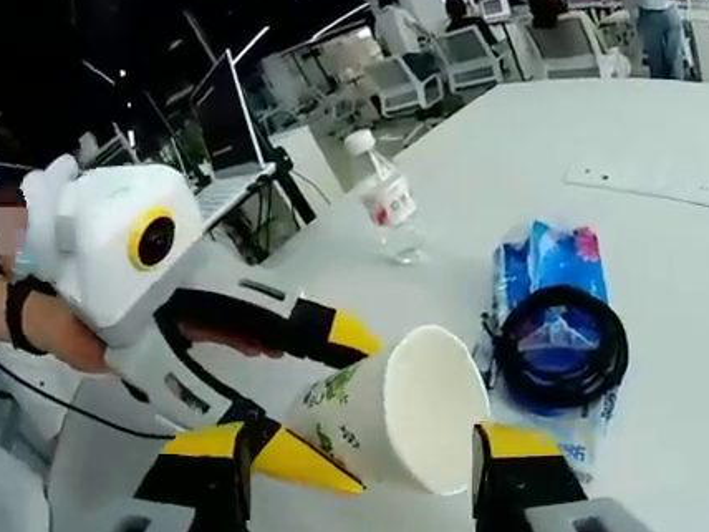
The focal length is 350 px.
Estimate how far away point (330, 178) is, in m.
2.18
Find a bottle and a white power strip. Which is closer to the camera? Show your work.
Bottle: pixel (385, 189), depth: about 38.8 cm
White power strip: pixel (638, 186), depth: about 33.4 cm
Comparison: 33.4 < 38.8
Answer: white power strip
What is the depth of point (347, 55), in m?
4.62
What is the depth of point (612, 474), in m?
0.15
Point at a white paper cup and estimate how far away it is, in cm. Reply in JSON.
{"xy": [395, 415], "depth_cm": 11.1}
